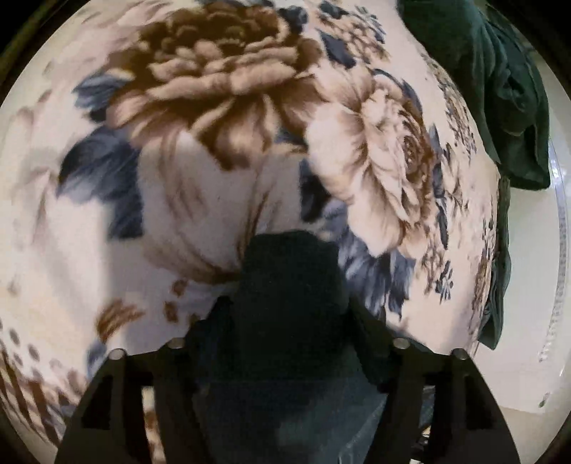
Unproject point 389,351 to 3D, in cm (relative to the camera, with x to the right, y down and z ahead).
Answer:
(3.9, 4.1, 6.9)

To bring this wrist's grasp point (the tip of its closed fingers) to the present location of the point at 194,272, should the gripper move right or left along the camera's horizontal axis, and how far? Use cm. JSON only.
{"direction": "left", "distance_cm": 4.6}

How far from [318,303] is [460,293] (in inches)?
12.95

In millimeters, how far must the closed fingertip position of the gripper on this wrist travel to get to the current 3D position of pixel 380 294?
85

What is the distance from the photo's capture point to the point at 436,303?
8.74 inches

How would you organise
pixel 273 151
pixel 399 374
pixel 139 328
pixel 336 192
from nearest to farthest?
1. pixel 399 374
2. pixel 139 328
3. pixel 273 151
4. pixel 336 192

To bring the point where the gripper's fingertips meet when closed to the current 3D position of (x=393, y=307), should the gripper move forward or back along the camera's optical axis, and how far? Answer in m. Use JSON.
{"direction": "forward", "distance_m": 0.045}

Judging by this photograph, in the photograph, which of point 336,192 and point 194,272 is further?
point 336,192

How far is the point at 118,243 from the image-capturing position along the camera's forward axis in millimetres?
81

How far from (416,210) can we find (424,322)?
0.435 feet

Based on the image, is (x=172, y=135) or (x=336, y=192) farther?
(x=336, y=192)

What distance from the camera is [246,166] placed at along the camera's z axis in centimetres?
10.9

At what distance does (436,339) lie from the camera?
240mm

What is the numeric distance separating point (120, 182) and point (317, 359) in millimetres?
127

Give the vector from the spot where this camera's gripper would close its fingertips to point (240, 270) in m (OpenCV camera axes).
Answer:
(-0.024, -0.020, -0.018)

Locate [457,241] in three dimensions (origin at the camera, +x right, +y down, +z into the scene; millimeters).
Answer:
(246, -1, 247)

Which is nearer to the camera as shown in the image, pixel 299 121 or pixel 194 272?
pixel 194 272

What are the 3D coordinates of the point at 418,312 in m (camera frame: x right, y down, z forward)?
(0.143, 0.076, 0.198)

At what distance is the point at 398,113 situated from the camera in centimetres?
17.6

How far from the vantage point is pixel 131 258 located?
0.085 m

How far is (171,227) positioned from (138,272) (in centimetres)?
2.8

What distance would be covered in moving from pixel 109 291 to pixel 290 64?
0.590ft

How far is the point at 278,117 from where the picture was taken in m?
0.116

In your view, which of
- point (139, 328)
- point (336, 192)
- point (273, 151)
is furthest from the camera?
point (336, 192)

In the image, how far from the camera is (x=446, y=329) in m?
0.256

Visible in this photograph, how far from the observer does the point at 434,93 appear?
22.5 cm

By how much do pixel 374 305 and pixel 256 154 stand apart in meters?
0.142
